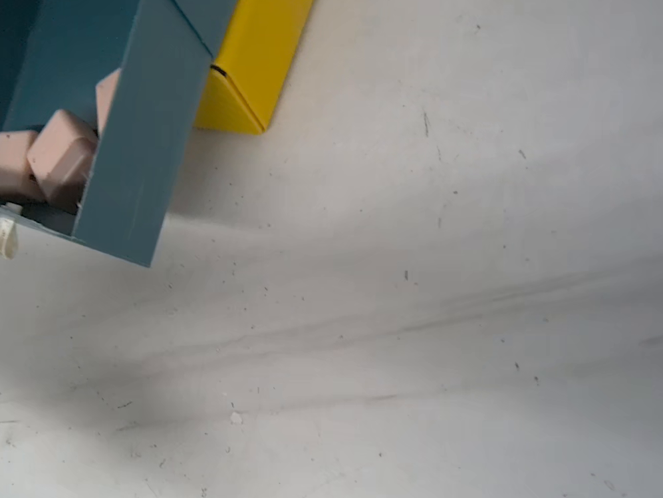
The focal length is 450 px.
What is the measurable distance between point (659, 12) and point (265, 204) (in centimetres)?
21.7

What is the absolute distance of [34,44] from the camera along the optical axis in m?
0.32

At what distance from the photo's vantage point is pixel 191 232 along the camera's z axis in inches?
12.49

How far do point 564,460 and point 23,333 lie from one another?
0.38 m

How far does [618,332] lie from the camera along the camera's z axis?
0.24 m

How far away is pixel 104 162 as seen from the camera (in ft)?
0.61

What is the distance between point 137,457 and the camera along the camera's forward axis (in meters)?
0.28

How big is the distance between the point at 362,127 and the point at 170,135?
129 millimetres

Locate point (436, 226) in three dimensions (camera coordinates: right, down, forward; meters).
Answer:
(0.054, -0.010, 0.274)

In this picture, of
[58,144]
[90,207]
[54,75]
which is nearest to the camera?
[90,207]

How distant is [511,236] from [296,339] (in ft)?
0.41

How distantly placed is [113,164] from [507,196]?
203 mm

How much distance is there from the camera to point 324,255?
0.28 metres

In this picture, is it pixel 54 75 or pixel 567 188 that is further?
pixel 54 75

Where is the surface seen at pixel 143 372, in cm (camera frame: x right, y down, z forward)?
(-13.4, 8.2, 29.4)

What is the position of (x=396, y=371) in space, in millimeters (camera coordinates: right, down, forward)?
(33, 63, 256)

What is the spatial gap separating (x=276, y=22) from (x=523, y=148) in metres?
0.16

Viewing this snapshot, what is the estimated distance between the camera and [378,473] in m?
0.24

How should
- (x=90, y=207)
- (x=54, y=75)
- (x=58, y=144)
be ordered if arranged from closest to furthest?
(x=90, y=207) < (x=58, y=144) < (x=54, y=75)

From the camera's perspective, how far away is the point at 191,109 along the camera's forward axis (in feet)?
0.77

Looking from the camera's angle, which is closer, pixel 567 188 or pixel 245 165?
pixel 567 188

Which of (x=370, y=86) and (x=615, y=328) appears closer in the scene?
(x=615, y=328)

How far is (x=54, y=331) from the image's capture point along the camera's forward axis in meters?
0.33
